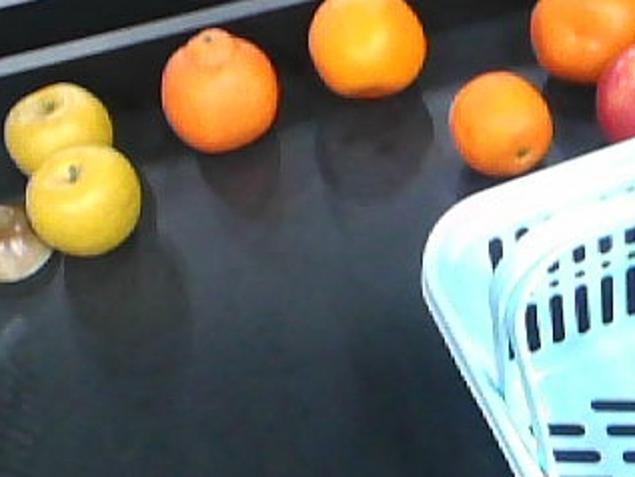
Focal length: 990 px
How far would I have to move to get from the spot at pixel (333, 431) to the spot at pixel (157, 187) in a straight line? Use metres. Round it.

0.27 m

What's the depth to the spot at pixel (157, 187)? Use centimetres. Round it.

79 cm

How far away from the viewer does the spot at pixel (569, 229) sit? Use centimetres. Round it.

38 cm

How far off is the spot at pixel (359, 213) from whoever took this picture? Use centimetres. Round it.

73 cm

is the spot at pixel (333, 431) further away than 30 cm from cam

yes

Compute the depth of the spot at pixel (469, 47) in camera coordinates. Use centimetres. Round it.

83 cm

